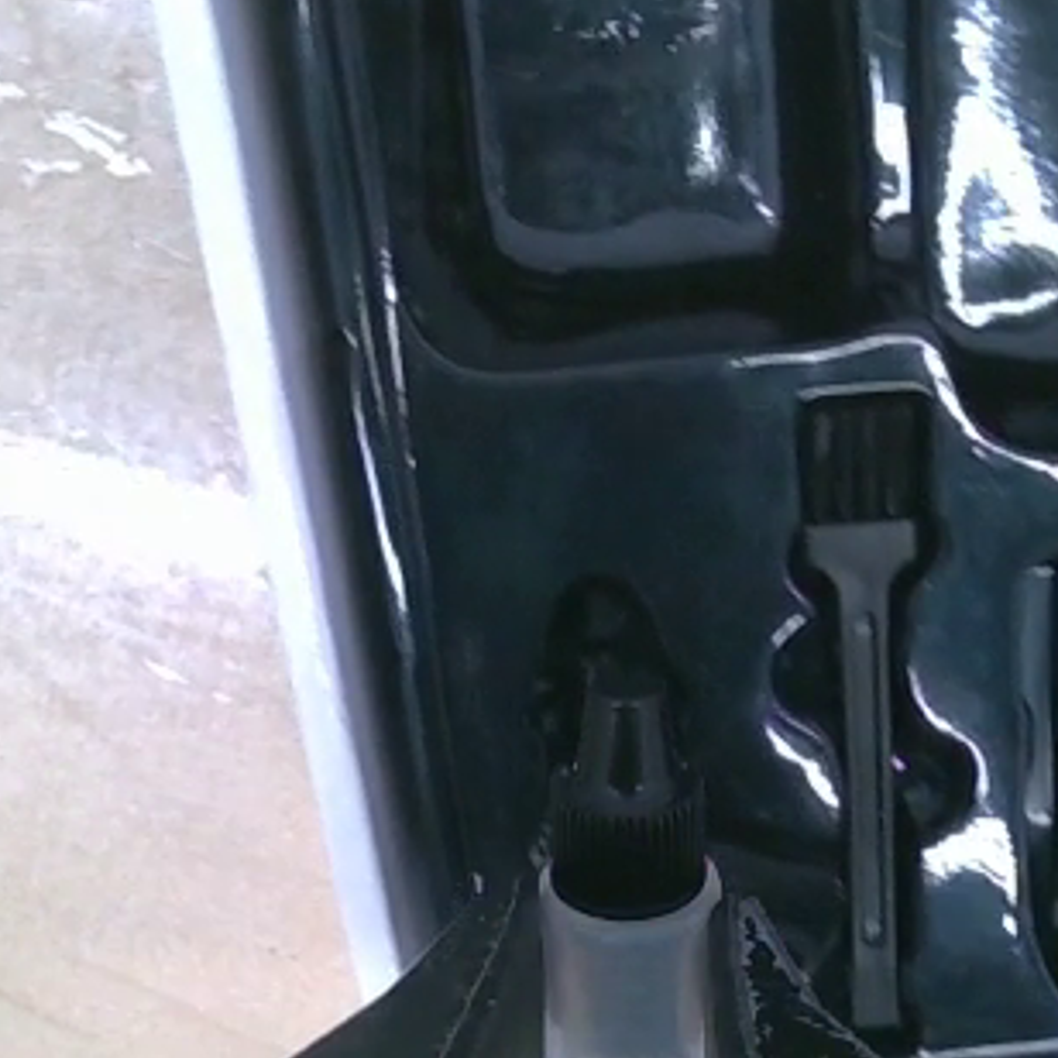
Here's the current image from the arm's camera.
Could a parallel gripper set to 30 millimetres close around the black cap? Return JSON.
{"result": true}
What is the longest dimension of the black cap? (in mm) Return JSON.
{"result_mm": 27}
